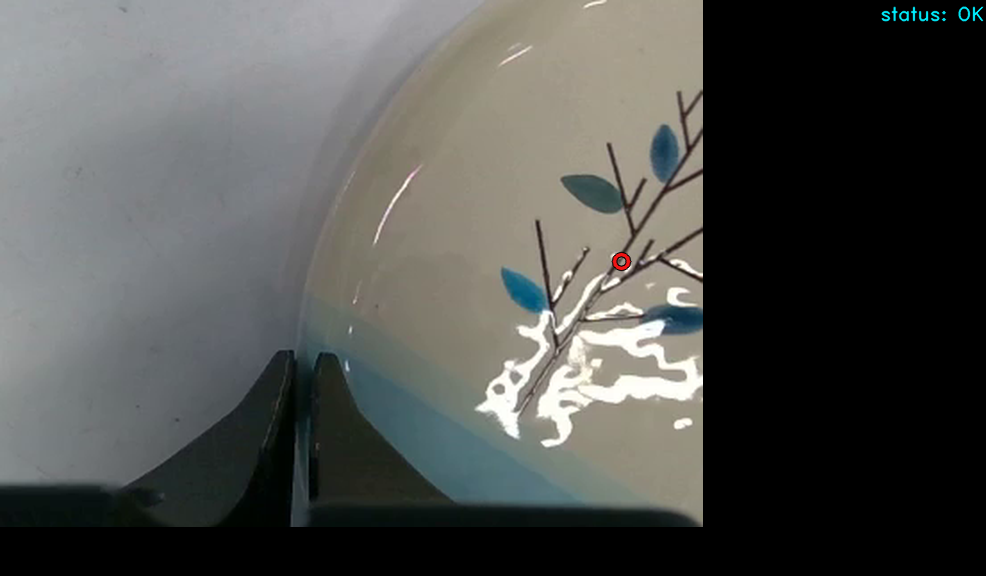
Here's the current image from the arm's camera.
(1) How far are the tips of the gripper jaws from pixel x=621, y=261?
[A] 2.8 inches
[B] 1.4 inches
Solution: A
